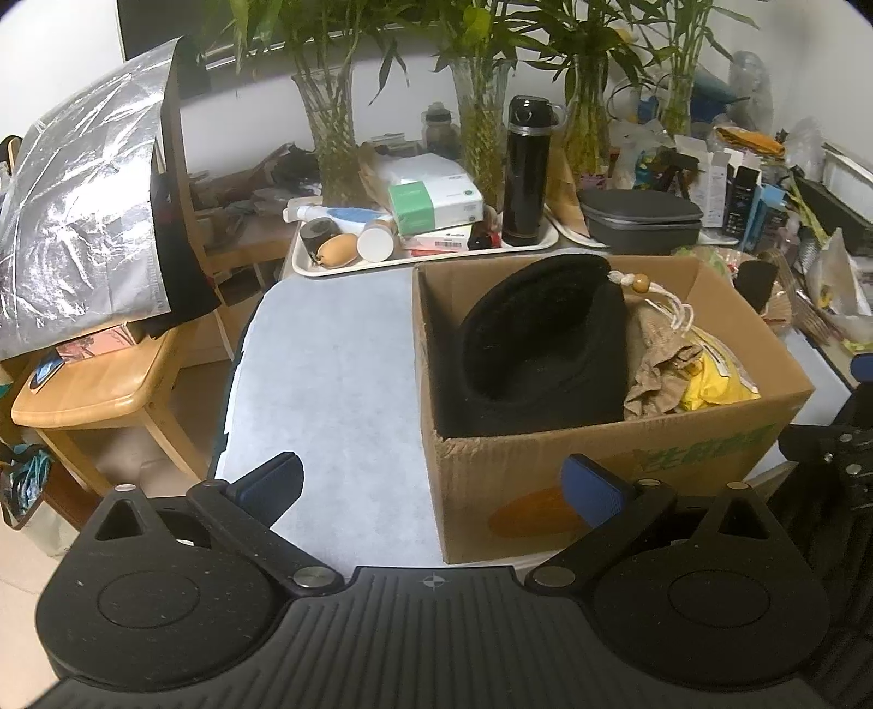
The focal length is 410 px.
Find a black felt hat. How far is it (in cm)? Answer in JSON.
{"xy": [540, 344], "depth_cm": 24.6}
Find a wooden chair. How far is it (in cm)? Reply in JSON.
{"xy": [104, 382], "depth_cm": 48.6}
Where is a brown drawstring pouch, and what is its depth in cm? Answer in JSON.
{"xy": [661, 366], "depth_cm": 20.5}
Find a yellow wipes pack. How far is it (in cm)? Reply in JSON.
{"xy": [715, 382], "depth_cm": 20.8}
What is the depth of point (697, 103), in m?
0.840
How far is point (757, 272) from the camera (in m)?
0.466
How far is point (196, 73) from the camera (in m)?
0.570
